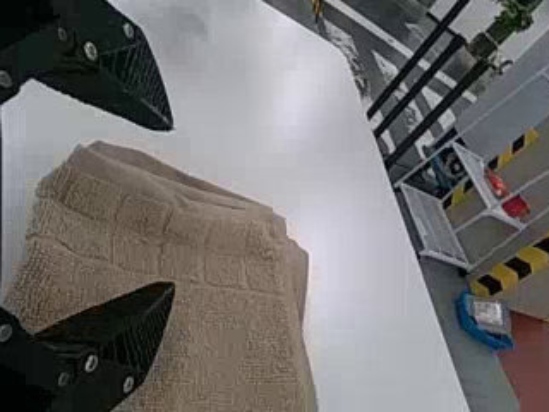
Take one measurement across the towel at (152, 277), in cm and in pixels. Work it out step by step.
True size ≈ 20.7 cm
Edge pixels: (18, 277), (306, 277)
Apparent size = 306 − 18 = 288 px
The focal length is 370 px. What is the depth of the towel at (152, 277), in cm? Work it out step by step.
Distance = focal length × true size ÷ apparent size = 370 × 20.7 ÷ 288 = 26.6 cm
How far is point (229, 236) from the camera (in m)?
0.289
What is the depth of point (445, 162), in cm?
273.0
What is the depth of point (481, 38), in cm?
900.2
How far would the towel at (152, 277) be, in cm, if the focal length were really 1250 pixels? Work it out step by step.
Distance = focal length × true size ÷ apparent size = 1250 × 20.7 ÷ 288 = 89.8 cm
